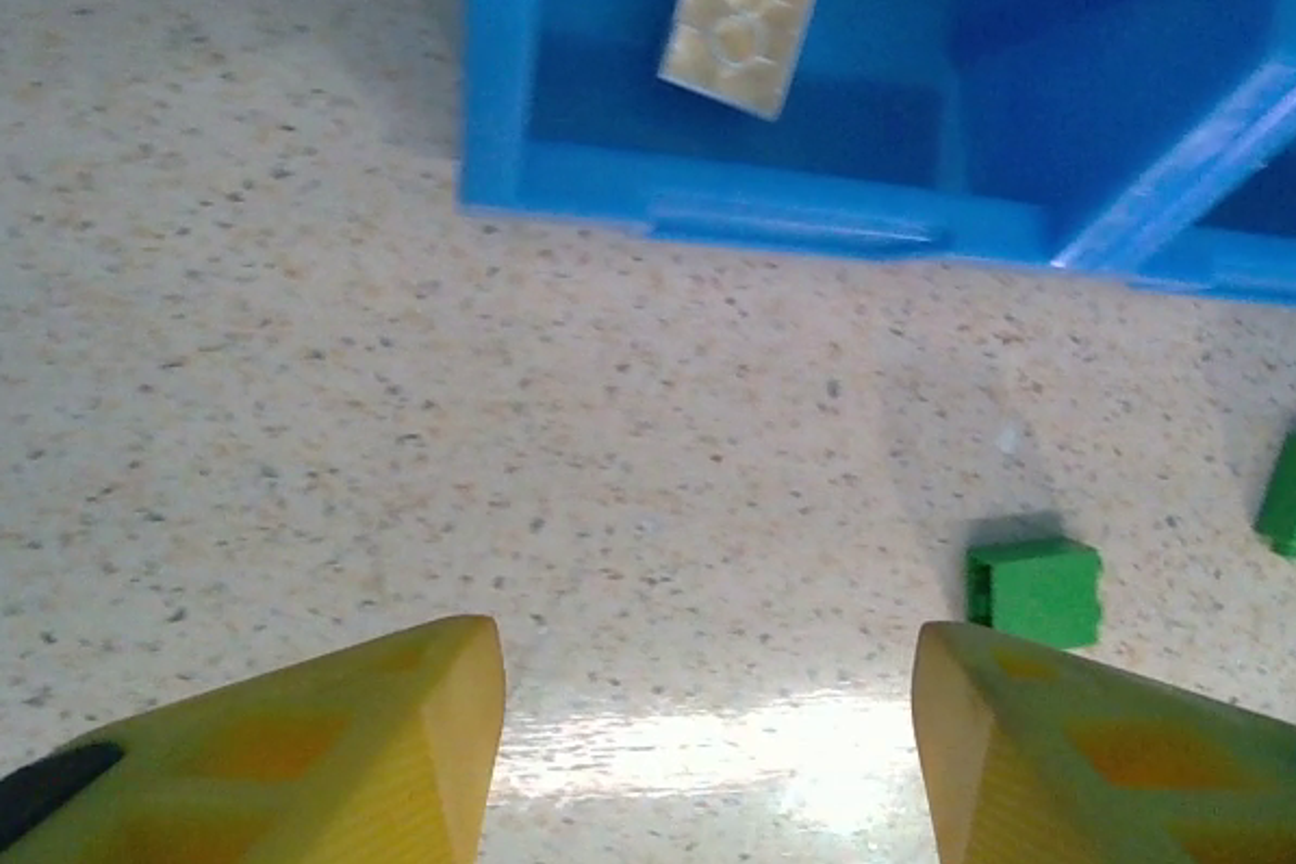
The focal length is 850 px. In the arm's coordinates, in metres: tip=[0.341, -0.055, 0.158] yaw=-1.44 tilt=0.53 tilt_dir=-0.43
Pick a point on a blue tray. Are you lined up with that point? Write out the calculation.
Blue tray: at (1073, 31)
Going straight down, the gripper lands at: (553, 464)
Error right in the picture ≈ 0.116 m
Error up in the picture ≈ 0.108 m
Picture right, in the arm's axes = (cos(yaw), sin(yaw)) = (cos(-1.44), sin(-1.44)) = (0.130, -0.991)
Picture up, in the arm's axes = (-sin(yaw), cos(yaw)) = (0.991, 0.130)
Move = error right × picture right + error up × picture up = 0.116 × (0.130, -0.991) + 0.108 × (0.991, 0.130) = (0.122, -0.101) m
New position = tip + move = (0.341, -0.055) + (0.122, -0.101) = (0.463, -0.156) m
Length of the move = √(0.122² + (-0.101)²) = 0.158 m
Lined up (within 0.02 m)? 0.158 ≥ 0.02, so no
